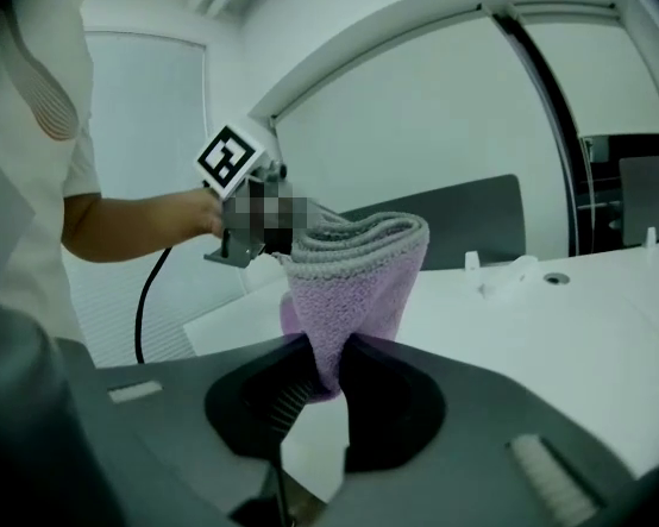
Give the depth of the spot at x=253, y=102 relative to the camera. In mm, please. Leave out the unit. -> 802
Give the depth of the folded purple cloth located at x=352, y=287 relative to the camera. In mm, please. Leave out the unit. -> 82
Give the depth of the spot at x=312, y=126 relative to the camera. In mm, please. Leave out the unit. -> 808
Give the depth of the spot at x=283, y=150 relative to the camera. In mm, please. Leave out the unit. -> 974
